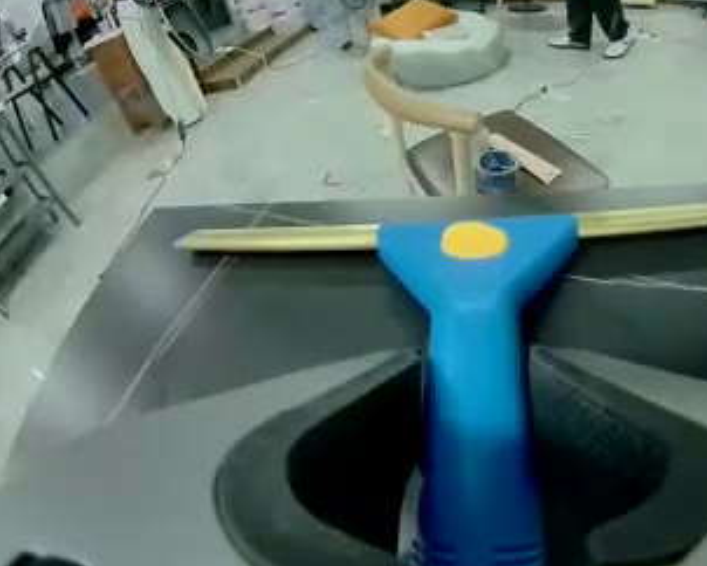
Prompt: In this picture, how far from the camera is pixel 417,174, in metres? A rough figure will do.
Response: About 0.75 metres from the camera.

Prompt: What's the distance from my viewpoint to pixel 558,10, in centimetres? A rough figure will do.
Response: About 202 centimetres from the camera.

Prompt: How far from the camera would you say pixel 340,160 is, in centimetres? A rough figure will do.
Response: Around 154 centimetres.

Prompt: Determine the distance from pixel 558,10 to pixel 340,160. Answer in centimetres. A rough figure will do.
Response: Estimated: 249 centimetres.

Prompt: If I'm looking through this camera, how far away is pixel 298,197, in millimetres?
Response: Approximately 1474 millimetres.

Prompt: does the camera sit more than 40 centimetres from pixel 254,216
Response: nope

